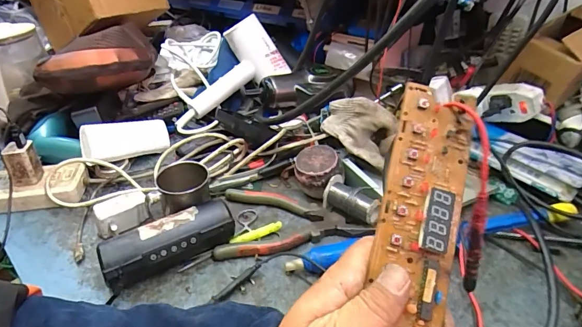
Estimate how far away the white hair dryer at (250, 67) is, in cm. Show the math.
Endpoints: (176, 129), (281, 55)
Real size ≈ 23.6 cm
Size in pixels = √((281 − 176)² + (129 − 55)²) = 128 px
Focal length ≈ 380 px
Distance from the camera = focal length × real size ÷ size in pixels = 380 × 23.6 ÷ 128 = 70.1 cm
